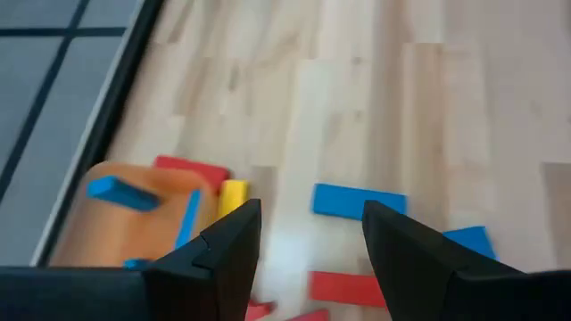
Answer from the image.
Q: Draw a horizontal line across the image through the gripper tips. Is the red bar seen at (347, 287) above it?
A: no
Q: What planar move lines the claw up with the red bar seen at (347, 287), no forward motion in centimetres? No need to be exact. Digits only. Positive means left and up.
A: (-4, -14)
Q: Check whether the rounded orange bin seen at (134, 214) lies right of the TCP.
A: no
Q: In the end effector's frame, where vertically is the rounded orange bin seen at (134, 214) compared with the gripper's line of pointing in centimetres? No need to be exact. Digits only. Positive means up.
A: -11
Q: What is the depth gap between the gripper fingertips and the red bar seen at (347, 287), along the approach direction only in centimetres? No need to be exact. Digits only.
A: 11
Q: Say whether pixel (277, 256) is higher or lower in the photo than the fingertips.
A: lower
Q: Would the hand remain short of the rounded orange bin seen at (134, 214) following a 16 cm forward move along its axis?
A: yes
